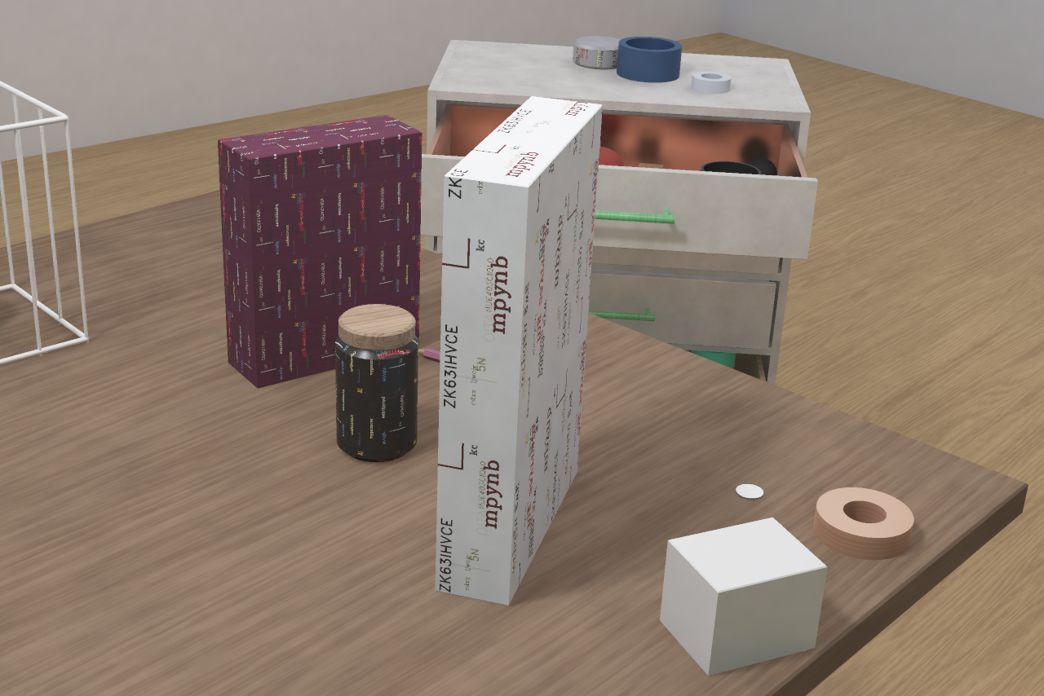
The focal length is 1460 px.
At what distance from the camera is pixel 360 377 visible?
111.9cm

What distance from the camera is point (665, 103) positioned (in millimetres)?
2128

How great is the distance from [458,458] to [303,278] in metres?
0.36

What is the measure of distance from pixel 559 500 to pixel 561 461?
1.34 inches

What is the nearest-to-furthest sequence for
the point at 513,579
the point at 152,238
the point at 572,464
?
the point at 513,579 < the point at 572,464 < the point at 152,238

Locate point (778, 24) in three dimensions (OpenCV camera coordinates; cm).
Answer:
(92.2, -116.5, 523.4)

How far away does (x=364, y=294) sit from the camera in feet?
4.24

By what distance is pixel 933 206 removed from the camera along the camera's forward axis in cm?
373.8

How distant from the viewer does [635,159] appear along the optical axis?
2216 millimetres

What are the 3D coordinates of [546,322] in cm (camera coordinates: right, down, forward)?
(1.6, -1.7, 96.2)

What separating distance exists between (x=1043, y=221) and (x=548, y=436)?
116.98 inches

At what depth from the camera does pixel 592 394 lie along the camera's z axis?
4.203 feet

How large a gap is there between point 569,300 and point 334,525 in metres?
0.24

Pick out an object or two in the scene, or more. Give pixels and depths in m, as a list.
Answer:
- coin [749, 491]: 1.136 m

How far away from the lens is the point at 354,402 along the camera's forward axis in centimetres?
113.0

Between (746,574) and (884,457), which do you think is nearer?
(746,574)

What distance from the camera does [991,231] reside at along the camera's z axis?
3.59 meters
